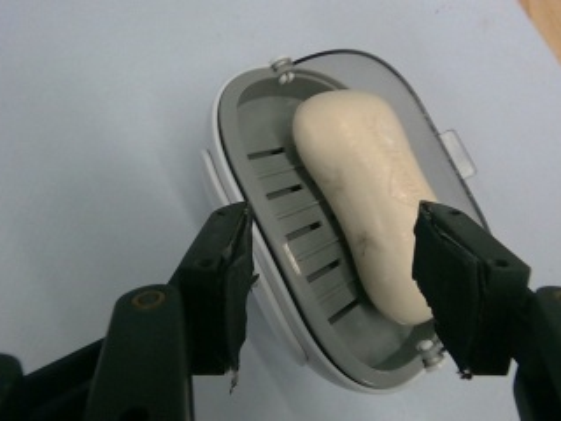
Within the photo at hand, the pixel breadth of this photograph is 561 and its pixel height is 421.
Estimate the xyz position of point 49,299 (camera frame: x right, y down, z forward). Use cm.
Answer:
(-10.0, 3.9, 17.1)

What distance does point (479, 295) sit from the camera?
0.229 ft

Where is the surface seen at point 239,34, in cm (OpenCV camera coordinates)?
(-2.2, -9.4, 20.4)

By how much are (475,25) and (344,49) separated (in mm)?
93

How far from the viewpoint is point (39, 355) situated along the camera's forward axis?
0.167 m

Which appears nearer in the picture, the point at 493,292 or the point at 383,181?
the point at 493,292

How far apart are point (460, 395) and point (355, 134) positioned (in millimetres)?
135

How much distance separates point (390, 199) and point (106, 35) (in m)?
0.162

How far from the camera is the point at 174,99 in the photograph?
0.193m

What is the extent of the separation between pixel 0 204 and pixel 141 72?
8.8cm

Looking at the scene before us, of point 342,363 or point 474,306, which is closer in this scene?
point 474,306

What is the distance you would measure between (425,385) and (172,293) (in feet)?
0.511

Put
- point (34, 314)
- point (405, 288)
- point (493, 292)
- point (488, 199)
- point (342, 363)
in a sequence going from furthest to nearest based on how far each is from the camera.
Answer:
point (488, 199)
point (34, 314)
point (405, 288)
point (342, 363)
point (493, 292)

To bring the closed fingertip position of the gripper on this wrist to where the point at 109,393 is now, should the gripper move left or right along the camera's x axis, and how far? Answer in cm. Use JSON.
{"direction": "left", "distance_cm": 3.7}

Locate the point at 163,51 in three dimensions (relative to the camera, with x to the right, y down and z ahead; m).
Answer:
(-0.059, -0.081, 0.197)

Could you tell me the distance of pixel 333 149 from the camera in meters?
0.156

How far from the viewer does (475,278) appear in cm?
7.0

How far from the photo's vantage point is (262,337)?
0.176 metres

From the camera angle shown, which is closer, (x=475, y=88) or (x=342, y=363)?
(x=342, y=363)

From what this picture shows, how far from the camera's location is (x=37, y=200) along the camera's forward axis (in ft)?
0.584

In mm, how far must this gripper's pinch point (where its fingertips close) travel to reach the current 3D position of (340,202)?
50

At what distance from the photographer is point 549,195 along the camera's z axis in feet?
0.673

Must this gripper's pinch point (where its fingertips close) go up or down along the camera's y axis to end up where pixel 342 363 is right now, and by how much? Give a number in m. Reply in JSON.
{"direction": "down", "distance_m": 0.043}

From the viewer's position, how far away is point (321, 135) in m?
0.157

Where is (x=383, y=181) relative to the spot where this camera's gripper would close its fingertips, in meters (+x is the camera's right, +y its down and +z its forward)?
(0.027, -0.018, 0.043)

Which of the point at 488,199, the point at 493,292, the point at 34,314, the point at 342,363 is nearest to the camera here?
the point at 493,292

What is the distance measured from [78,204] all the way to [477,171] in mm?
204
